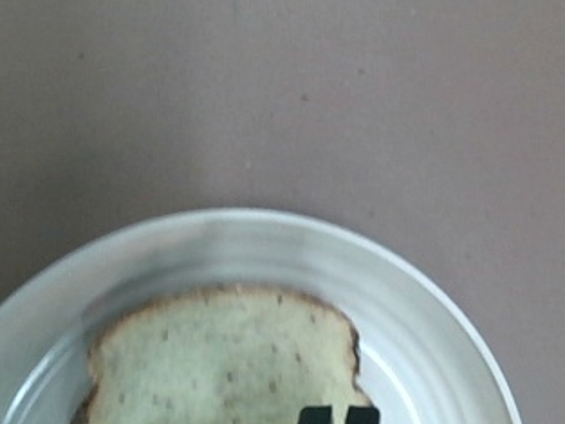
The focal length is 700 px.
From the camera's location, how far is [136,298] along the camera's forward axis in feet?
0.800

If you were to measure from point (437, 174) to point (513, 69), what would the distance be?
2.29 inches

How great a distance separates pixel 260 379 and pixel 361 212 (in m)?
0.074

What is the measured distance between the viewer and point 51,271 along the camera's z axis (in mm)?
235

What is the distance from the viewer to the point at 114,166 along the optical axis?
0.266 meters

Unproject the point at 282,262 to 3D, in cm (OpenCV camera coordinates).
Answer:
(0.1, 1.7, 24.6)

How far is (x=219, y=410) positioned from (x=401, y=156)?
117 millimetres

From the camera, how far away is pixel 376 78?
0.279 metres

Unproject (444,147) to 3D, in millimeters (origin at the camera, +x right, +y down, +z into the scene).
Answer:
(66, -27, 277)

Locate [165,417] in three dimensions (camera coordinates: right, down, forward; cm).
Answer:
(-3.8, 6.8, 23.9)

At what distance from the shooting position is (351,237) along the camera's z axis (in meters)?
0.245

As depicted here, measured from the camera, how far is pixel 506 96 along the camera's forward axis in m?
0.283

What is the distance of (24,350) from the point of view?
0.236m

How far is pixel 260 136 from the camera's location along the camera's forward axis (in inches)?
10.71

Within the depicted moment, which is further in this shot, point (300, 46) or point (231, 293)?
point (300, 46)

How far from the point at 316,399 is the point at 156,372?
2.14 inches

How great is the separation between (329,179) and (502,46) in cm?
9.6

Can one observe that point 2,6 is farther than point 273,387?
Yes

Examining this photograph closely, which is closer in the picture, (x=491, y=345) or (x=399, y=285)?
(x=399, y=285)

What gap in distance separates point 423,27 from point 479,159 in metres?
0.060

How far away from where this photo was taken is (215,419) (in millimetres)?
240
